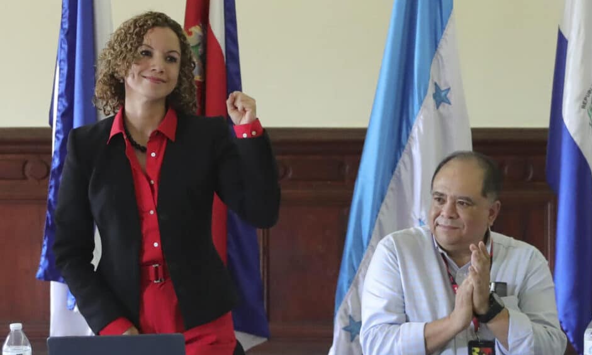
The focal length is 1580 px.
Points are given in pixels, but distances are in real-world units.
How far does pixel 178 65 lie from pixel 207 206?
40 centimetres

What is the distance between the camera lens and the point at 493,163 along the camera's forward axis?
467 centimetres

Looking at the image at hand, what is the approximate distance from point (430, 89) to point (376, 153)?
0.34m

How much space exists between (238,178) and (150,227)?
0.28 m

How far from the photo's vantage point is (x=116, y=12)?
944 centimetres

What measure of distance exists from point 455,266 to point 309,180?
181 inches

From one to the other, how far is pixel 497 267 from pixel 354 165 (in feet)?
14.9

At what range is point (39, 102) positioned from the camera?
9.51m

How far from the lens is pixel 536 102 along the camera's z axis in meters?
9.34

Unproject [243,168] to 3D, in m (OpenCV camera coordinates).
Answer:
(-0.14, -0.02, 4.16)

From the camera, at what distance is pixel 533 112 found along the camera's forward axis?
9.35 metres

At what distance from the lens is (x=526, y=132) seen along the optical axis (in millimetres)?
9079

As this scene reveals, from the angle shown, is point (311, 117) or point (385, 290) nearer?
point (385, 290)

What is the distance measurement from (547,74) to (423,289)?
5.01m

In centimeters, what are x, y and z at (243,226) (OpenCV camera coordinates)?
(-22, 20, 653)

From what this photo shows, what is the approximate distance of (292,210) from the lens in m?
9.16

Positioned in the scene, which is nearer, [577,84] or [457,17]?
[577,84]

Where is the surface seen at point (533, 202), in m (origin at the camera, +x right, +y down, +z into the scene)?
(1.37, 0.15, 9.09)

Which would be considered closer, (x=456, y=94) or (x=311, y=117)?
(x=456, y=94)

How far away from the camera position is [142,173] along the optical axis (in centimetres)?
420

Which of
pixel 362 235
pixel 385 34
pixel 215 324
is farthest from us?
pixel 385 34

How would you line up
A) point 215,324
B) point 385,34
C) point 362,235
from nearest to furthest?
point 215,324
point 362,235
point 385,34

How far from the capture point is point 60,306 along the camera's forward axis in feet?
21.6
